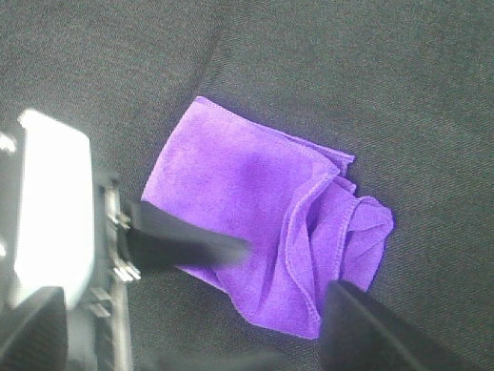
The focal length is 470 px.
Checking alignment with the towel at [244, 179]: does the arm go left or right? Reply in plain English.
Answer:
right
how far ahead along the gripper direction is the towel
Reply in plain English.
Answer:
About 0.25 m.
